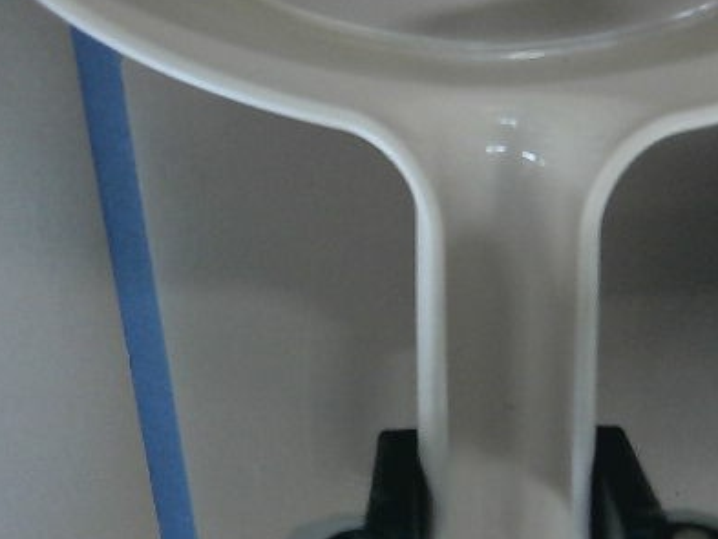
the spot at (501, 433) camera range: 14.7 centimetres
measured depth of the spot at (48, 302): 22.2 centimetres
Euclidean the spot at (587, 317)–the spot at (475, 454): 3.1 centimetres
